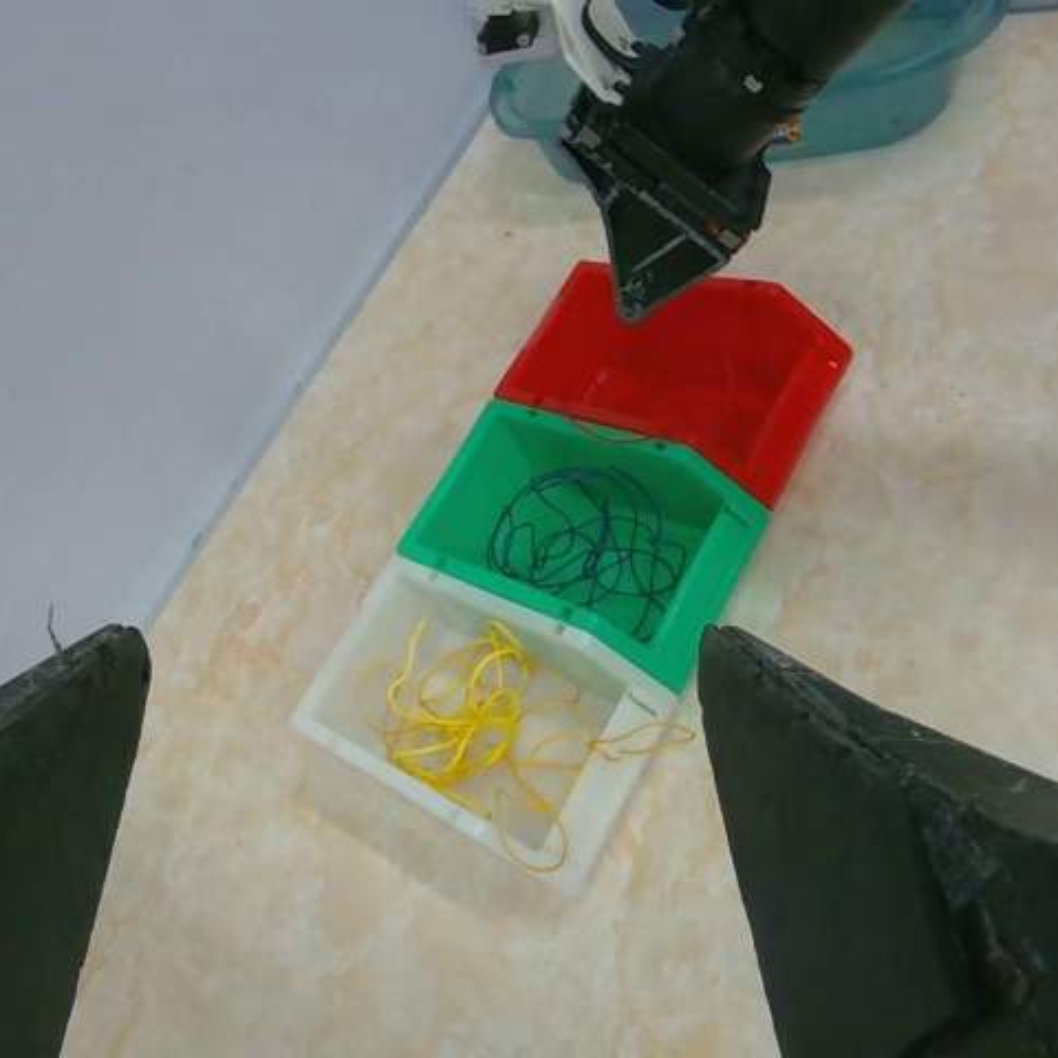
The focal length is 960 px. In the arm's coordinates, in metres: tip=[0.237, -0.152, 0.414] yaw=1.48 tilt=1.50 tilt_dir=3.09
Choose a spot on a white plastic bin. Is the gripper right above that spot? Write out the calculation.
White plastic bin: at (627, 699)
Where the gripper would land: (838, 1018)
Offset right in the image ≈ -0.064 m
Offset up in the image ≈ 0.153 m
Image right, in the arm's axes = (cos(yaw), sin(yaw)) = (cos(1.48), sin(1.48)) = (0.091, 0.996)
Image up, in the arm's axes = (-sin(yaw), cos(yaw)) = (-0.996, 0.091)
Move = offset right * image right + offset up * image up = -0.064 * (0.091, 0.996) + 0.153 * (-0.996, 0.091) = (-0.158, -0.050) m
Target = tip + move = (0.237, -0.152) + (-0.158, -0.050) = (0.079, -0.202) m
Length of the move = sqrt((-0.158)^2 + (-0.050)^2) = 0.166 m
Lined up (within 0.02 m)? 0.166 >= 0.02, so no
